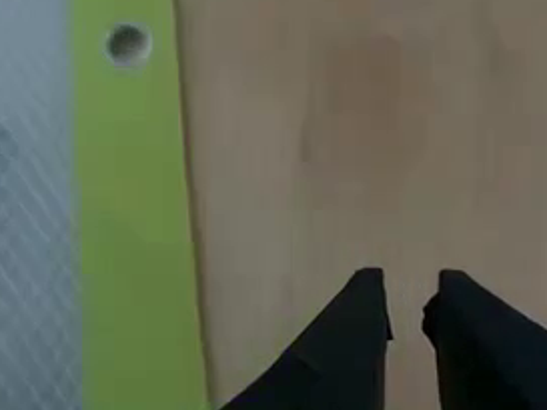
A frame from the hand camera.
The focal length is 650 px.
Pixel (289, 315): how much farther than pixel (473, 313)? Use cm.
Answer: Roughly 6.5 cm.
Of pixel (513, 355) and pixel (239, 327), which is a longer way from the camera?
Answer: Pixel (239, 327).
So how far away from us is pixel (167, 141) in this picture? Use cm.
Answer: Roughly 15.8 cm.
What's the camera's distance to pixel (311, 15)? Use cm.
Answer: Roughly 16.9 cm.
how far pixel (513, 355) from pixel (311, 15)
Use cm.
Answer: Roughly 11.9 cm.
